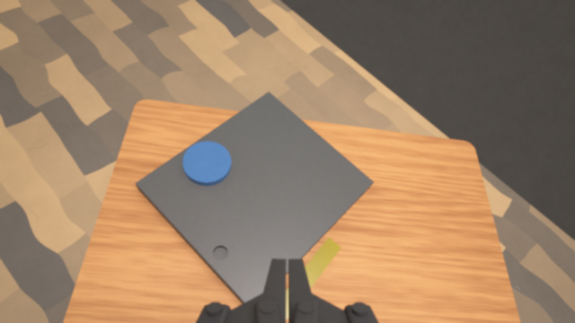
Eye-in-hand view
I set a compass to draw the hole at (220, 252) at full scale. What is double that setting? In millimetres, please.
13

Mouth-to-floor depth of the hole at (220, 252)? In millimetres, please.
6

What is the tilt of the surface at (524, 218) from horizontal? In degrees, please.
0

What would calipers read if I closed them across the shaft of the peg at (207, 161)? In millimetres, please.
44

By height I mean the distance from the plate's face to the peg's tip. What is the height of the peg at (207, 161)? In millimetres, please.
7

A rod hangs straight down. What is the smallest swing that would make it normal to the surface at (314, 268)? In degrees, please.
0

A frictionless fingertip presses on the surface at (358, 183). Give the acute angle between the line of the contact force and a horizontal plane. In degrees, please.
90

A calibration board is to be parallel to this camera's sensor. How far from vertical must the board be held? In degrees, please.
59

